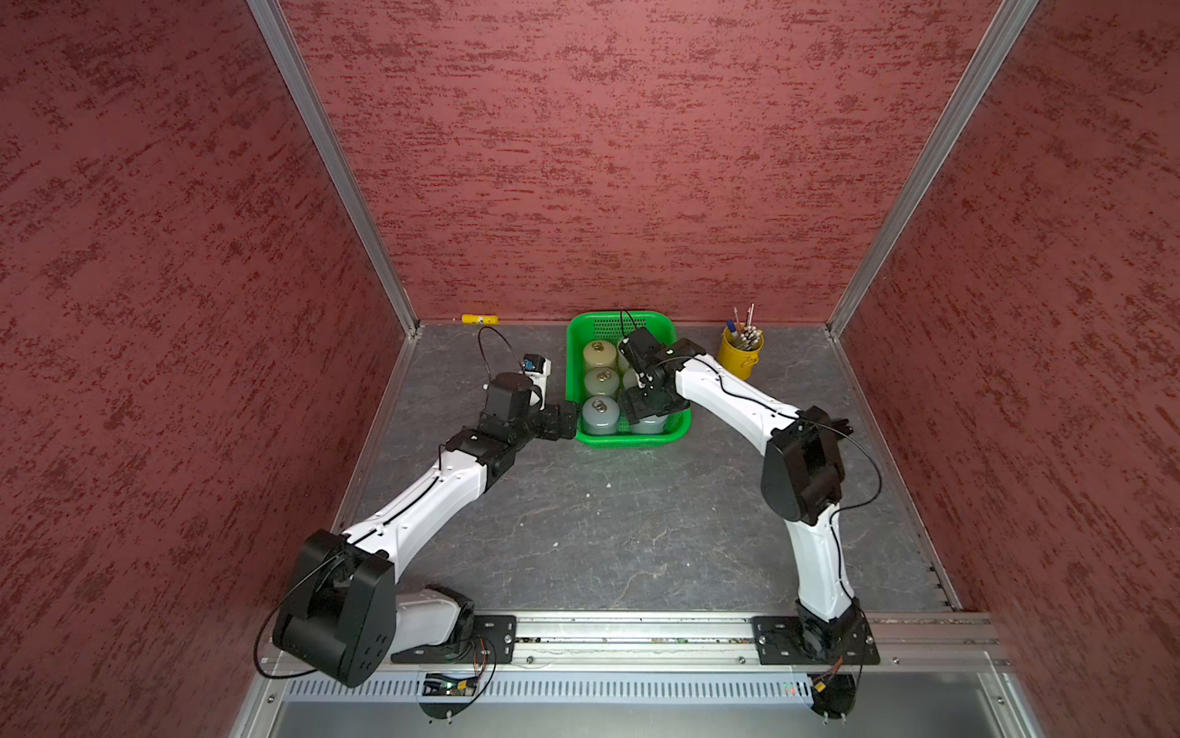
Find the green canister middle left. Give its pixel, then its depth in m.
(600, 381), 0.997 m
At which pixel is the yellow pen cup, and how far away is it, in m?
(742, 361), 1.051 m
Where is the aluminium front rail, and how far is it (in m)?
(581, 638), 0.768 m
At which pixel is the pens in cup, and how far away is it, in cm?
(747, 337), 97.6 cm
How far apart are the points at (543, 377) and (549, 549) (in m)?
0.341
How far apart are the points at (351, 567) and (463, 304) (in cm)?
86.4
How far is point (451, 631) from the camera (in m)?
0.642
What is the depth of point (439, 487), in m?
0.530
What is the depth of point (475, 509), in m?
0.902
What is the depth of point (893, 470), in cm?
101.8
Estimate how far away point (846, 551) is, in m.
0.861
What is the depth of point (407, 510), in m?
0.490
